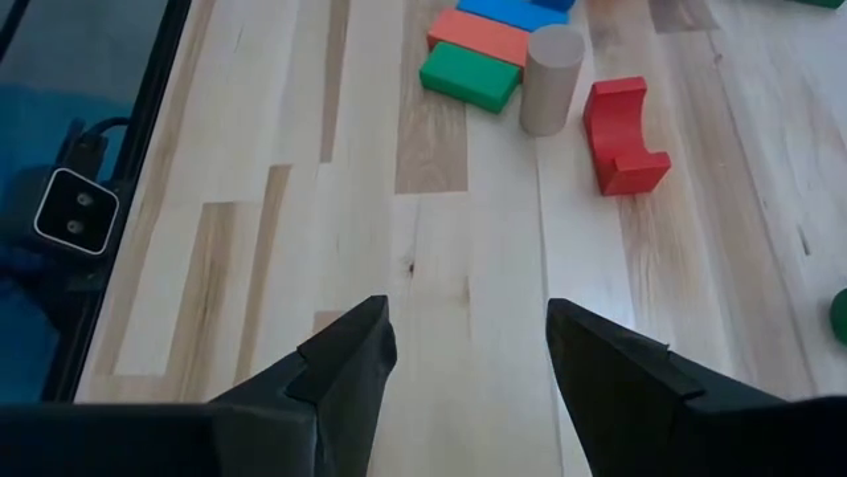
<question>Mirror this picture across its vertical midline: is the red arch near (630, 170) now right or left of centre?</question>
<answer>Left</answer>
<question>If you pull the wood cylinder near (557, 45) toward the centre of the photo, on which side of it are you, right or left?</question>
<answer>Left</answer>
